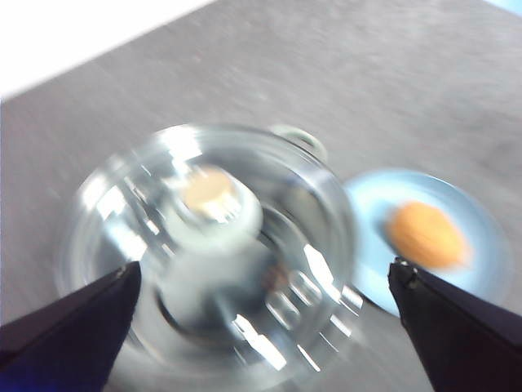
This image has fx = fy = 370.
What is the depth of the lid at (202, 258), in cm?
29.8
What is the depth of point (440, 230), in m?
0.407
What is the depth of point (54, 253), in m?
0.446
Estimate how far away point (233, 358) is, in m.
0.269
